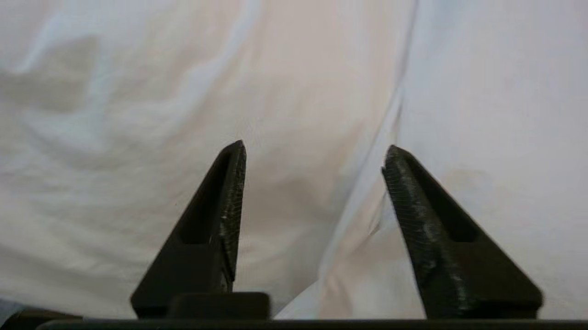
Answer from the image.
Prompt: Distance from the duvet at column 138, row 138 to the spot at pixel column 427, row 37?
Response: about 22.6 centimetres

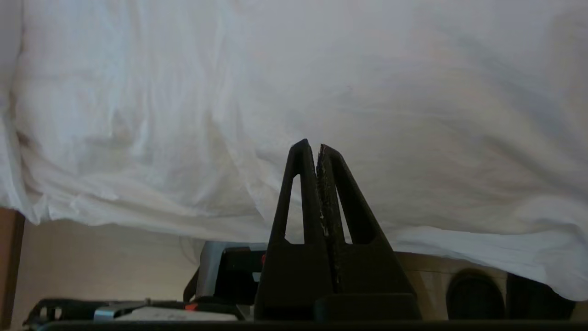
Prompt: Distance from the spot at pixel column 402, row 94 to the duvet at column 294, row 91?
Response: about 8.6 centimetres

